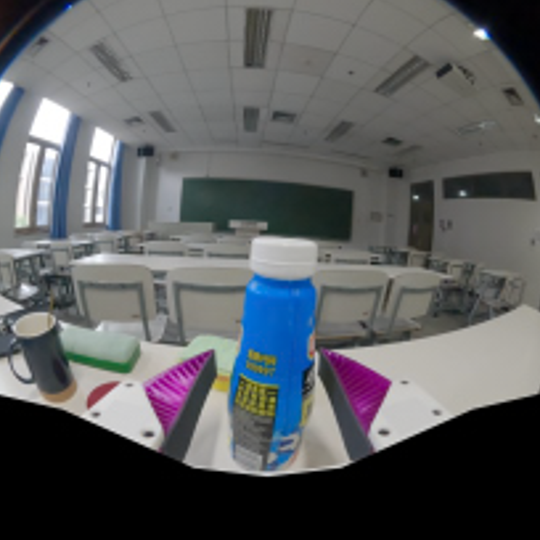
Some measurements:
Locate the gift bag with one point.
not in the image
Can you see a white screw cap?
yes
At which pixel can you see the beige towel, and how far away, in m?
not in frame
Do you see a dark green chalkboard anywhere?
yes
